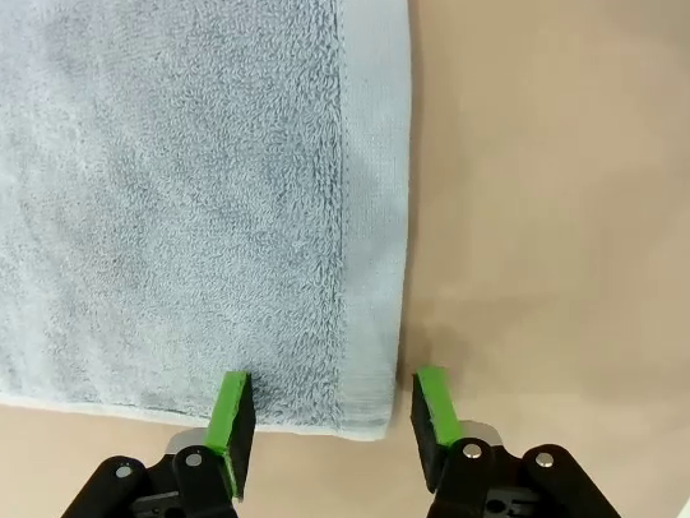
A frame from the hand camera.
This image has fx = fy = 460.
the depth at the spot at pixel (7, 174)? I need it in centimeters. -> 13.2 cm
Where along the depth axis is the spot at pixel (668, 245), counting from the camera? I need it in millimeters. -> 131 mm
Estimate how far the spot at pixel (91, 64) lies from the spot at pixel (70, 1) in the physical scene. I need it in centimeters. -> 2.3 cm
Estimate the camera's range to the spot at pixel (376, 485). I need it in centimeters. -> 17.9 cm
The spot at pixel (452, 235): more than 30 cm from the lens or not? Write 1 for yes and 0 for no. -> 0
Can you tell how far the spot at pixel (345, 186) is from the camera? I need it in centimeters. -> 13.1 cm
